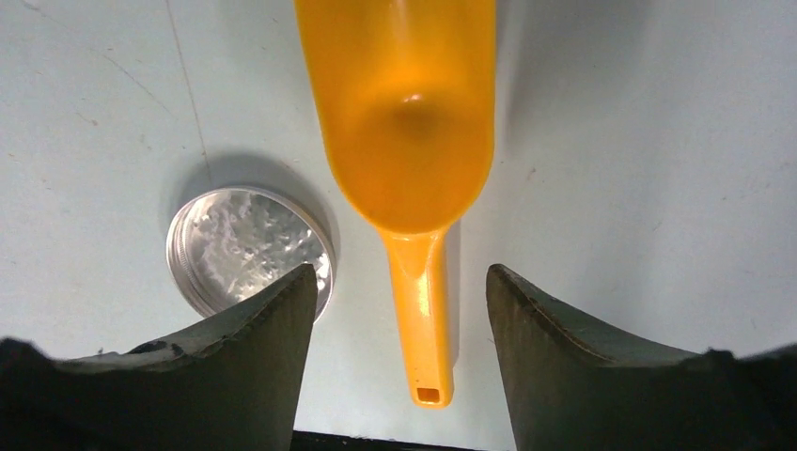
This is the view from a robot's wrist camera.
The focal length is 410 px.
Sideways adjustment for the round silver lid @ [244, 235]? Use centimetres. Left 7.9 cm
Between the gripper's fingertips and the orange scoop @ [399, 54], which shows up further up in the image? The orange scoop @ [399, 54]
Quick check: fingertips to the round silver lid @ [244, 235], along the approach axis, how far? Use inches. ~1.8 in
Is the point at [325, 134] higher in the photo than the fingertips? Yes
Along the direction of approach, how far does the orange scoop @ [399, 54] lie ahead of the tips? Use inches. ~1.8 in
